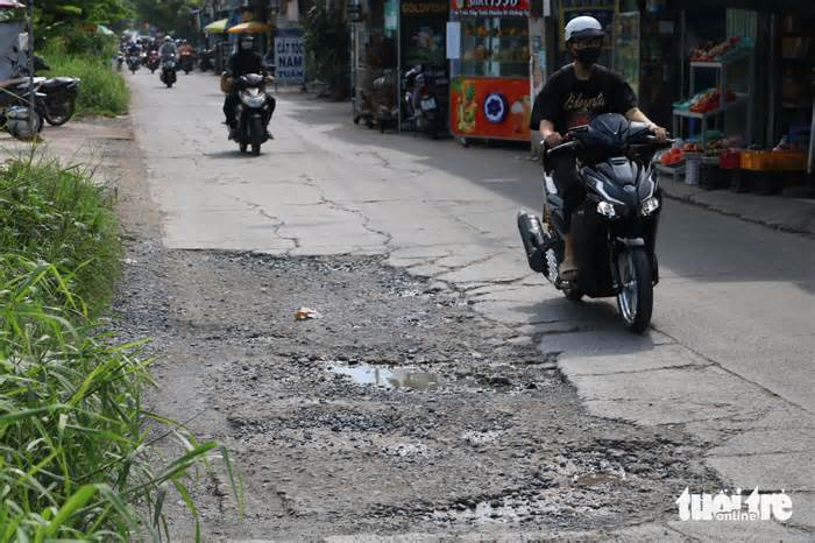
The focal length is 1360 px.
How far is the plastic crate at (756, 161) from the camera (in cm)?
1412.5
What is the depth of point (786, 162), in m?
14.00
